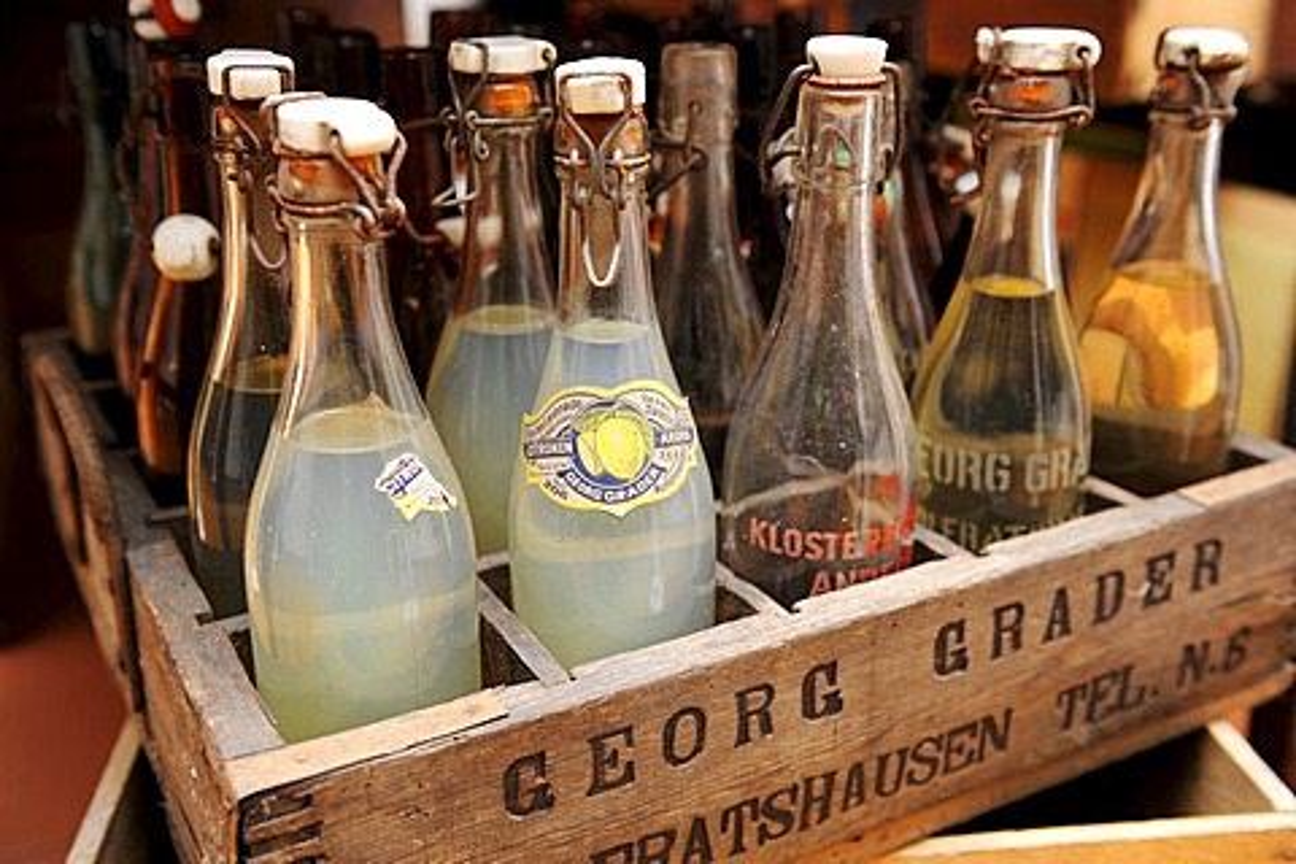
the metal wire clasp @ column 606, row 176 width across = 0.03 m
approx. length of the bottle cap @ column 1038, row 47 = 0.04 m
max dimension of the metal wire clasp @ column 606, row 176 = 0.07 m
